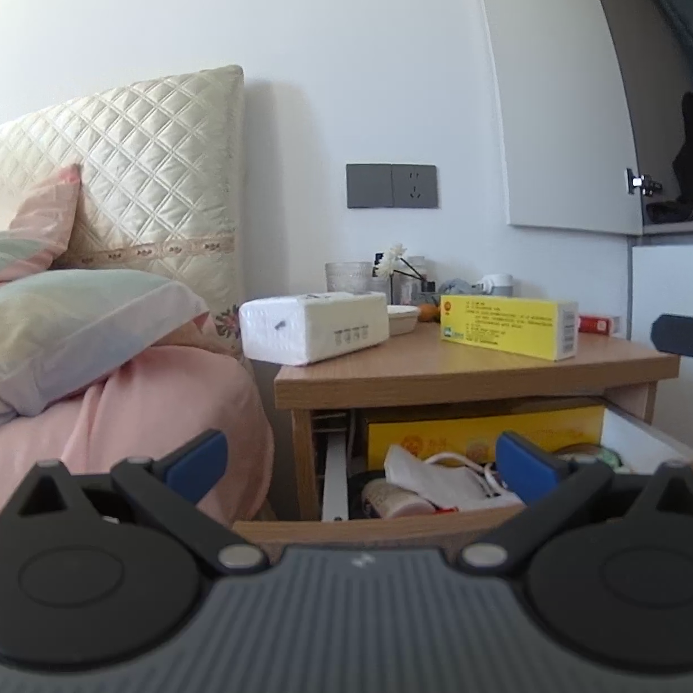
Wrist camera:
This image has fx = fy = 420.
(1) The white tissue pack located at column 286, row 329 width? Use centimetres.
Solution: Around 6.0 cm.
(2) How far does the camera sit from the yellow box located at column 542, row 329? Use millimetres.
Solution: Around 358 mm.
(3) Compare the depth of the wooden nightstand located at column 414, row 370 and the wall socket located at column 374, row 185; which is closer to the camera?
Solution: The wooden nightstand.
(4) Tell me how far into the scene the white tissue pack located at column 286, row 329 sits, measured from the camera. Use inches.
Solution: Around 14.5 in.
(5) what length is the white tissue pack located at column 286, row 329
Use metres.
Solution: Around 0.159 m.
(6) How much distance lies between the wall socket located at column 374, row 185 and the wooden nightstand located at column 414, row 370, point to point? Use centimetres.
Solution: Around 51.7 cm.
